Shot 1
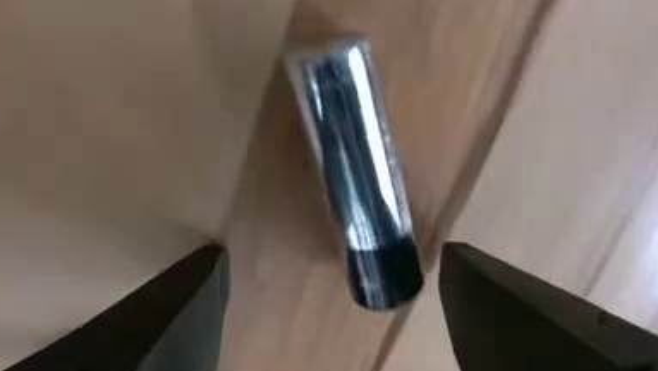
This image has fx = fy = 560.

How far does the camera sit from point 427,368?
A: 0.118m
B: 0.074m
A

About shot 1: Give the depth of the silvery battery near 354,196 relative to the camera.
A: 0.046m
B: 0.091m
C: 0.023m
B

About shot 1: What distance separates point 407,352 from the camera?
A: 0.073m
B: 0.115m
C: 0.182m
B

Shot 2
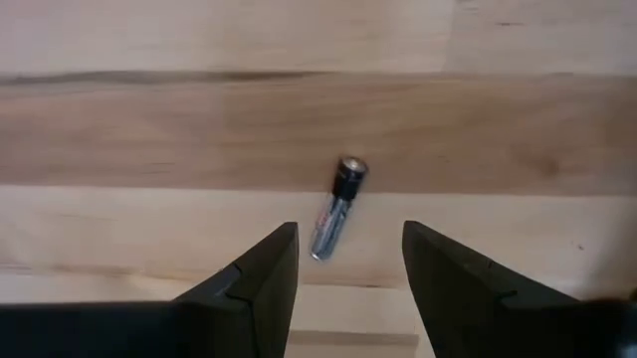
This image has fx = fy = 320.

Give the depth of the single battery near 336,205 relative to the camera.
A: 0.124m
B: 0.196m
A

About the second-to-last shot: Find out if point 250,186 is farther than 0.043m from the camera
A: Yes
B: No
A

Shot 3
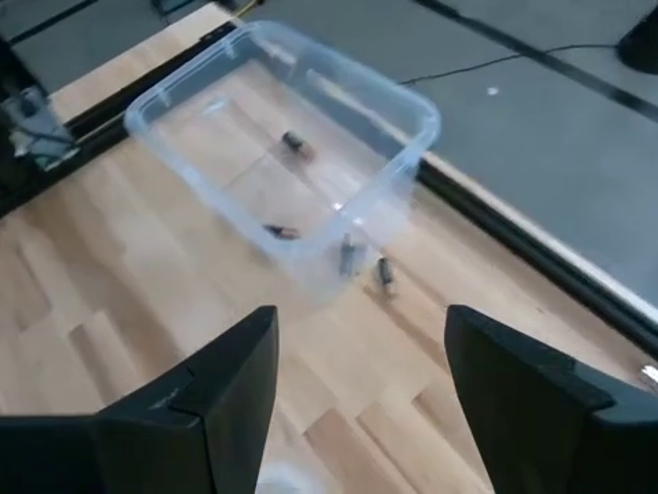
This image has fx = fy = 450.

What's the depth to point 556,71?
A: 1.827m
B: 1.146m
A

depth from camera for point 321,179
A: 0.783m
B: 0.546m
B

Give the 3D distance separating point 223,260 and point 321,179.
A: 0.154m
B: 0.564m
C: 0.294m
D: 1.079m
A

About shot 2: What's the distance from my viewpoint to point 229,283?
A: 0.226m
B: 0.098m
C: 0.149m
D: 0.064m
D

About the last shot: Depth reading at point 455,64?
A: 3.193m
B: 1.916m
B

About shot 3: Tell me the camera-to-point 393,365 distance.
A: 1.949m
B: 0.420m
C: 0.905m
B

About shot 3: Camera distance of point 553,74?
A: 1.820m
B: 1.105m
A

